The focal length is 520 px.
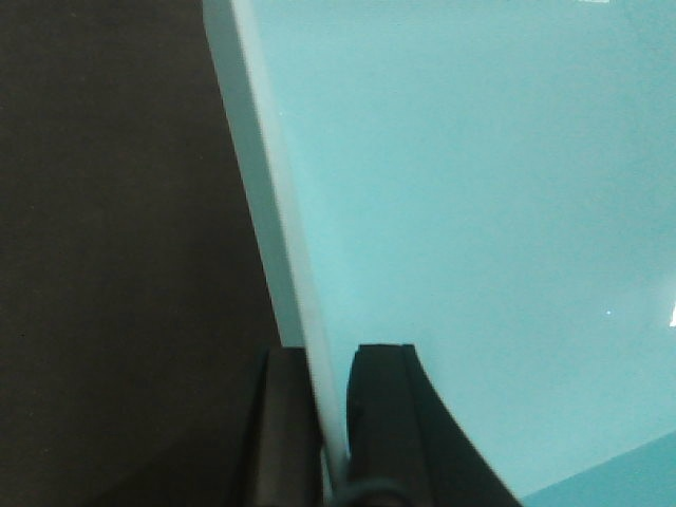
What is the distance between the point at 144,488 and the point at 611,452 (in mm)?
232

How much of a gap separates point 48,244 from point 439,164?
1.325 feet

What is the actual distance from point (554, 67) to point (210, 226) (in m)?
0.36

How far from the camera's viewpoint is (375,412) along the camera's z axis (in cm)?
8.6

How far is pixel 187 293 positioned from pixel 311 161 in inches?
12.12

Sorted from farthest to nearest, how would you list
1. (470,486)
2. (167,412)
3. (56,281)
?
(56,281) → (167,412) → (470,486)

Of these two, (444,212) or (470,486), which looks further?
(444,212)

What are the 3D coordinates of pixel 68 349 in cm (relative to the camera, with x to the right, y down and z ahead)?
(-21.1, 9.6, 43.1)

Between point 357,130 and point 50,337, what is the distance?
35.8 cm

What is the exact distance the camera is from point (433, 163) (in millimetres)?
210

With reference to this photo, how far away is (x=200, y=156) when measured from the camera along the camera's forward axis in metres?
0.56

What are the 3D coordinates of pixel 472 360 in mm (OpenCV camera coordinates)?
(59, 52, 210)

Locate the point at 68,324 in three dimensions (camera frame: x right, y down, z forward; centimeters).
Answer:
(-21.6, 7.8, 44.2)

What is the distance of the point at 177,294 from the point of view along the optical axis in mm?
460

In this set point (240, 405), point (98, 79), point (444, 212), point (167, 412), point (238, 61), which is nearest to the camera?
point (240, 405)

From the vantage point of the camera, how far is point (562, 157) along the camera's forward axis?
230mm

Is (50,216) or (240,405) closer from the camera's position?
(240,405)

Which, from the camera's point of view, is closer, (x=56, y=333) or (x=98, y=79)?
(x=56, y=333)

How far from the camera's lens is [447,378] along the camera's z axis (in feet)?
0.67

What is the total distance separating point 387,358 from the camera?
0.10 meters

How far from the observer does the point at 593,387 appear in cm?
23.0

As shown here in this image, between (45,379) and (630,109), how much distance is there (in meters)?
0.44

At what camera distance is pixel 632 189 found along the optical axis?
240 millimetres
